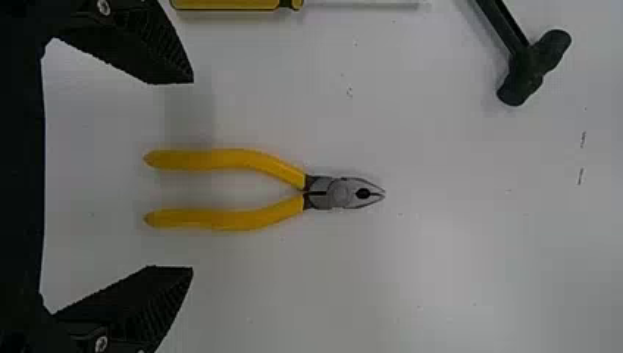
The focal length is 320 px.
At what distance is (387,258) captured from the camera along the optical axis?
0.255m

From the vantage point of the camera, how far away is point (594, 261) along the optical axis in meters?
0.337

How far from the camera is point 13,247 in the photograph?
81 mm

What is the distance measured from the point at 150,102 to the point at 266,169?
81mm

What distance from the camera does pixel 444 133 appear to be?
0.259m

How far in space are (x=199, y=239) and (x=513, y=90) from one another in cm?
26.6

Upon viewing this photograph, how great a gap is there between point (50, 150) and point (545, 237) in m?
0.407

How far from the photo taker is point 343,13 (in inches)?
8.70

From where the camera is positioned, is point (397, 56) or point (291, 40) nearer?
point (291, 40)

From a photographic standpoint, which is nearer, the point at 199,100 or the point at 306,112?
the point at 199,100

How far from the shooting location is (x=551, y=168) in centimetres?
30.2

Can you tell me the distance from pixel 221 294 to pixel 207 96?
133 mm

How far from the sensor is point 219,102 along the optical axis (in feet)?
0.665

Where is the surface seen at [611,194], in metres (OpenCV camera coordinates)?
(0.317, 0.021, 0.333)

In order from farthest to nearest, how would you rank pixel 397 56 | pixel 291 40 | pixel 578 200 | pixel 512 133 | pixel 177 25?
pixel 578 200 → pixel 512 133 → pixel 397 56 → pixel 291 40 → pixel 177 25

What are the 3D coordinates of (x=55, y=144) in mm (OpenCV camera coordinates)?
(-145, -17, 178)

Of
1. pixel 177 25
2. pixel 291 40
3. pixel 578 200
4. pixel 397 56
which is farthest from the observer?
pixel 578 200

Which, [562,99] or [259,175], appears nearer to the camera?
[259,175]

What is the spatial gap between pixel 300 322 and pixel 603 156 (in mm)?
342

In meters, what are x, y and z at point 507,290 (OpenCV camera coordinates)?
(0.187, 0.110, 0.302)

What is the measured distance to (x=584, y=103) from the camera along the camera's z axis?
305mm

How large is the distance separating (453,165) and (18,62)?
0.268 metres

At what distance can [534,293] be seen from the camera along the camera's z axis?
31.4 cm
